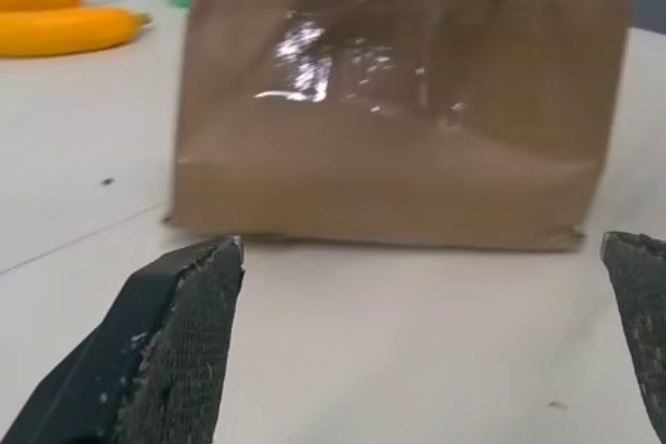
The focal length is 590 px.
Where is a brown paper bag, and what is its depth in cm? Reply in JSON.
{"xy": [436, 115], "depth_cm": 27.0}
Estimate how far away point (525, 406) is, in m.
0.214
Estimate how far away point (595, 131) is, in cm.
27.4
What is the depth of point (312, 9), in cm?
26.1
